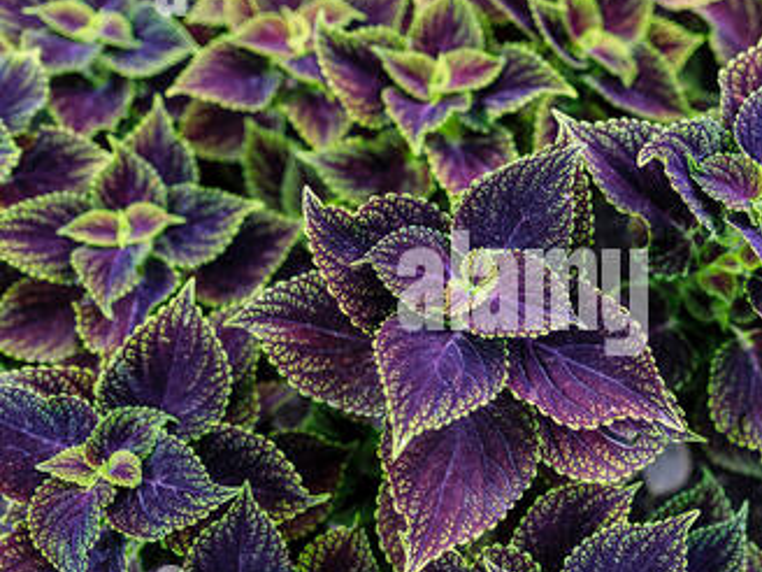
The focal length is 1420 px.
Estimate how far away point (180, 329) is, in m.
0.57
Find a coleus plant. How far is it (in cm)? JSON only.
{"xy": [472, 349], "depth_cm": 52.8}
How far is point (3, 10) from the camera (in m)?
0.68
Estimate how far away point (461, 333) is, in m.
0.53
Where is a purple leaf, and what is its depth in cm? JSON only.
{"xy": [461, 480], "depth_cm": 53.5}
